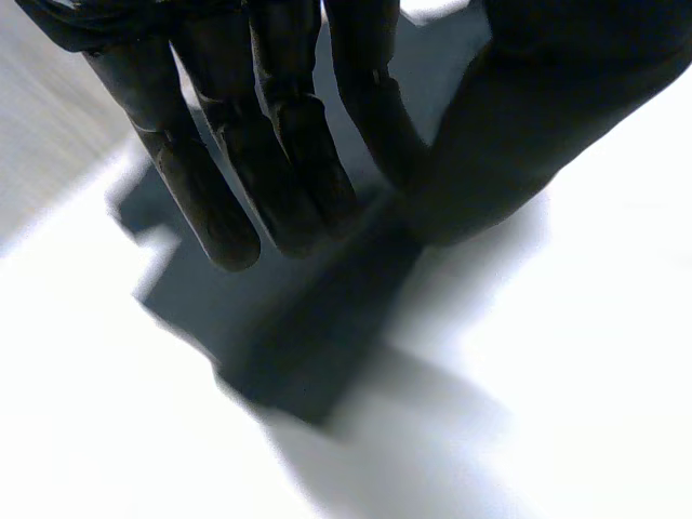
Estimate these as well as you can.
Tell me the distance from the camera to the spot at pixel column 87, row 172.
~68.2 centimetres
Camera-to-spot at pixel column 8, row 236 range?
~62.9 centimetres
camera to the spot at pixel column 44, row 208 distance pls
~65.1 centimetres
What's the distance from my viewpoint to the spot at pixel column 7, row 148?
~60.8 centimetres
Range to the spot at pixel column 65, row 182?
~66.7 centimetres
